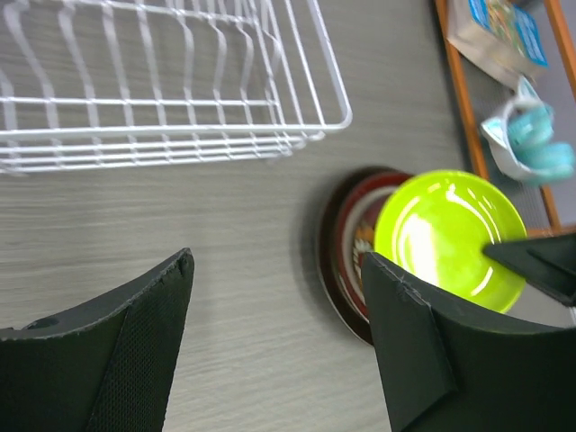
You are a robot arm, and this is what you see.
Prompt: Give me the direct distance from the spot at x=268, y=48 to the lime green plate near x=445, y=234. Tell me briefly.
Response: About 31.1 cm.

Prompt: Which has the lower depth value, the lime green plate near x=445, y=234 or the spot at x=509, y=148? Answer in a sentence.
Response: The lime green plate near x=445, y=234 is nearer the lens.

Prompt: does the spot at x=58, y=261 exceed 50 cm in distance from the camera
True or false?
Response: False

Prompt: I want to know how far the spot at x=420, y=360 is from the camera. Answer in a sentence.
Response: Its depth is about 9.0 cm.

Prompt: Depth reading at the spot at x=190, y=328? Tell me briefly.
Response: Close to 31.9 cm.

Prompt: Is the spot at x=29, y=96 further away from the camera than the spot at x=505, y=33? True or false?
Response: False

